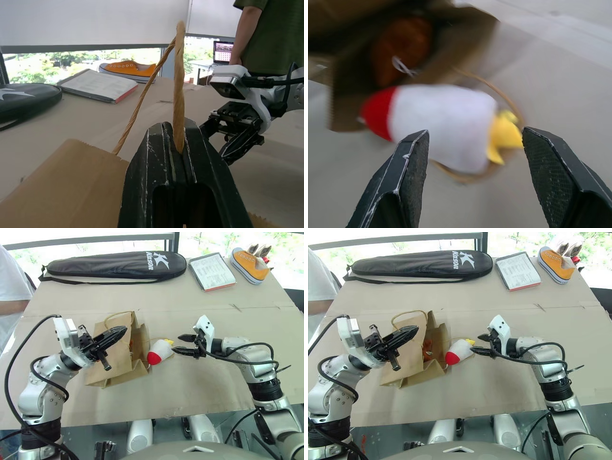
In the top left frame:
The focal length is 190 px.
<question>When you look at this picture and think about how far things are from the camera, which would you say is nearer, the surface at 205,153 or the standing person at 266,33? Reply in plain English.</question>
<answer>Checking the surface at 205,153 against the standing person at 266,33, the one with less depth is the surface at 205,153.</answer>
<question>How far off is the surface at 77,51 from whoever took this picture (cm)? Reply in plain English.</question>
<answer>The distance between the lens and the surface at 77,51 is 87.7 centimetres.</answer>
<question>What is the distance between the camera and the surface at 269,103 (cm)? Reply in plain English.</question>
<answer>The z-distance from the camera to the surface at 269,103 is 26.8 centimetres.</answer>
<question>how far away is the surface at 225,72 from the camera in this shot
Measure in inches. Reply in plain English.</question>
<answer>In camera coordinates, the surface at 225,72 has a depth of 9.6 inches.</answer>
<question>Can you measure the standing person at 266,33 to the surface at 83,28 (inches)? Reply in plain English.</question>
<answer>A string stretched from the standing person at 266,33 to the surface at 83,28 would measure 34.7 inches.</answer>
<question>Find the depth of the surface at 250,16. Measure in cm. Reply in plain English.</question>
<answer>The estimated depth of the surface at 250,16 from the camera is 91.0 centimetres.</answer>
